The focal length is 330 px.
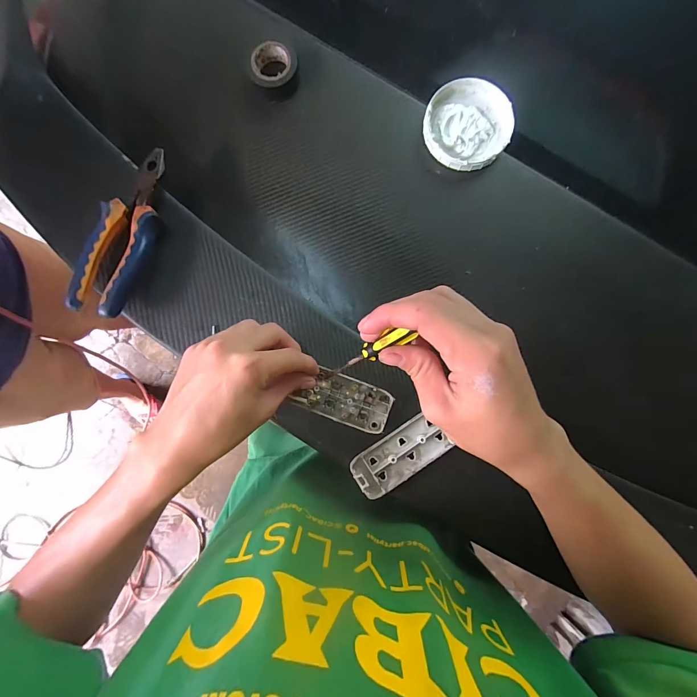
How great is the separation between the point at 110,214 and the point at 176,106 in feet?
0.59

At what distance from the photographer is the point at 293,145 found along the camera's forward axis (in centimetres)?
39.1

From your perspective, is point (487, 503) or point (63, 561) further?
point (487, 503)

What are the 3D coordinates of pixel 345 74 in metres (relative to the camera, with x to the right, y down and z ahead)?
(-0.004, -0.320, 0.387)

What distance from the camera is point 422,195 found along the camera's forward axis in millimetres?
381

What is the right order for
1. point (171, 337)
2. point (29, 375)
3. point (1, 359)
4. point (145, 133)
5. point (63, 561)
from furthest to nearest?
point (29, 375) → point (1, 359) → point (145, 133) → point (171, 337) → point (63, 561)

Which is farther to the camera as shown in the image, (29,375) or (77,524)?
(29,375)

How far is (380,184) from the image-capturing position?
389 millimetres

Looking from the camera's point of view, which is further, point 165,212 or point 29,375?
point 29,375

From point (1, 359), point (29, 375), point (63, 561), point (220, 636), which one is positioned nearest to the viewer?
point (220, 636)

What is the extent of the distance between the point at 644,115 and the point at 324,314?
40.4cm

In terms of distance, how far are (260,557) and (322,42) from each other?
0.55m

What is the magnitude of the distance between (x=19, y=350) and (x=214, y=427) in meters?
0.58

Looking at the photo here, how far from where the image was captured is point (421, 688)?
0.612 feet

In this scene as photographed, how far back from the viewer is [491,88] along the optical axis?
365 mm

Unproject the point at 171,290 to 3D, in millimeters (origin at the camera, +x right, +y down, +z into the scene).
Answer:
(-181, -60, 340)

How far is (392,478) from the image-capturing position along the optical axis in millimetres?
324

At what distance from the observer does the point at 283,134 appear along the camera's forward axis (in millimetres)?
390

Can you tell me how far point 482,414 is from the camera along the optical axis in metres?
0.20

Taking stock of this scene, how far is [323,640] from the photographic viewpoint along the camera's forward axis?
7.77 inches

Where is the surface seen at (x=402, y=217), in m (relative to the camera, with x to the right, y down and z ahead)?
(0.062, -0.152, 0.386)

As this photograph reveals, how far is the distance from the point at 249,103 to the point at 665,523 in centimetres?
64.9

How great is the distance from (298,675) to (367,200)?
0.41 m
